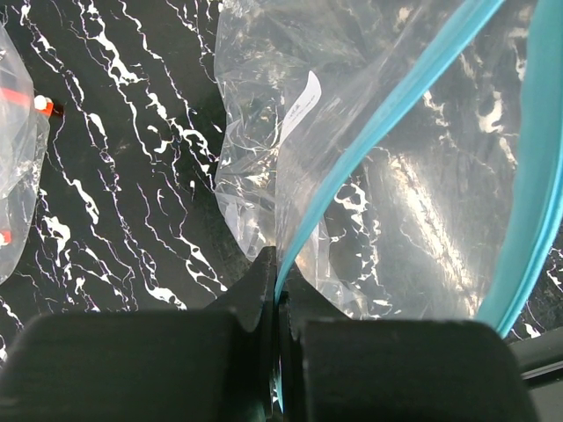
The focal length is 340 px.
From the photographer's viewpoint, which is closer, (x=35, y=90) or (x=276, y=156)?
(x=276, y=156)

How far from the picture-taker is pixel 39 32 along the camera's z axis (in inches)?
13.87

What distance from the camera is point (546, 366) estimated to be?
286 mm

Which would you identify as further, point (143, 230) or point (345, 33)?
point (143, 230)

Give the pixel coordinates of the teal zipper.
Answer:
(358, 146)

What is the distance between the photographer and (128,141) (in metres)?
0.34

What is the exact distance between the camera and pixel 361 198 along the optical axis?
0.30 metres

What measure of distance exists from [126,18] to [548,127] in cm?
37.7

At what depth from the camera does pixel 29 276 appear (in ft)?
1.30

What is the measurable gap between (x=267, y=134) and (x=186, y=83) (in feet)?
0.32

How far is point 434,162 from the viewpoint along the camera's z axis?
0.907ft

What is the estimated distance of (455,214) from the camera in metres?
0.28

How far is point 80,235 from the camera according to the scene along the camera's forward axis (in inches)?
14.67

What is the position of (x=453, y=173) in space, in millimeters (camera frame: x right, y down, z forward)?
(137, -33, 273)

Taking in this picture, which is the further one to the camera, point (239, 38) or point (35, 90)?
point (35, 90)

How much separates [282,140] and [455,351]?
0.887 ft

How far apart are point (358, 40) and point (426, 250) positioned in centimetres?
18.2

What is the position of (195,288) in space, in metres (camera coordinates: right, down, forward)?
(-0.089, 0.076, 0.350)
